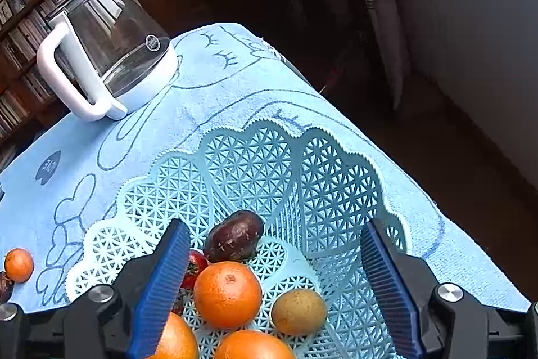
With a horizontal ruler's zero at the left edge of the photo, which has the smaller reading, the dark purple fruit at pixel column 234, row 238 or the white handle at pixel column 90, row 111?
the white handle
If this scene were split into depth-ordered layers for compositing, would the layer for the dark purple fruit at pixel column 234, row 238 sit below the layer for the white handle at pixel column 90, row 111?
no
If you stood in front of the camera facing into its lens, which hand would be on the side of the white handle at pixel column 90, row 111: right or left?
right
